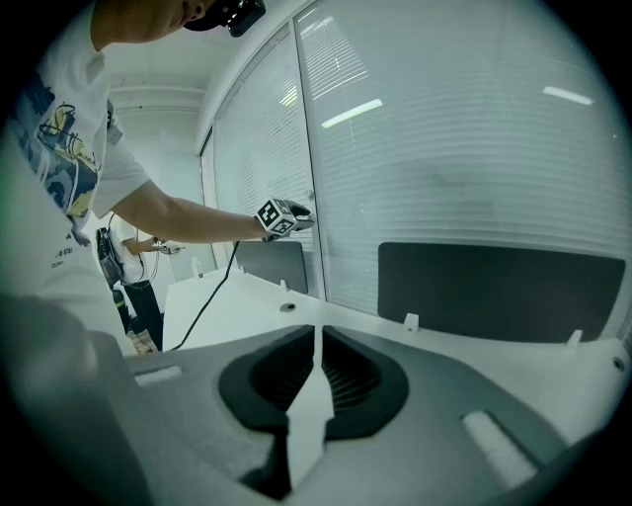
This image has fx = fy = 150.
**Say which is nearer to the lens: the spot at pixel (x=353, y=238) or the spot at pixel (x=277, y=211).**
the spot at pixel (x=277, y=211)

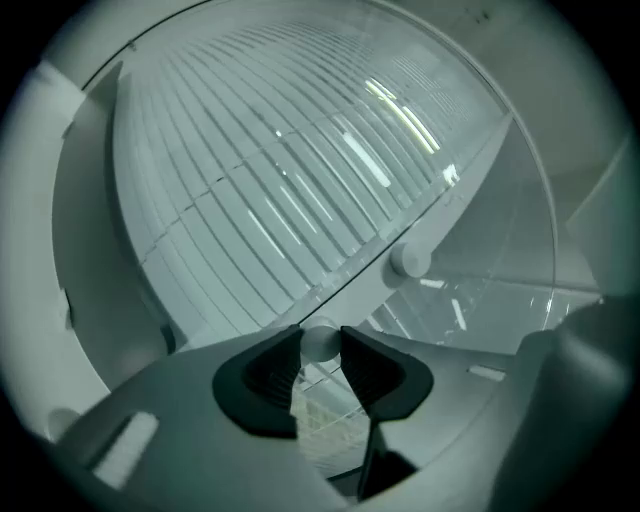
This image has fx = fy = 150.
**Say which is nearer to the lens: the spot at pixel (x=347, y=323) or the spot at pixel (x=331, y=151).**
the spot at pixel (x=347, y=323)

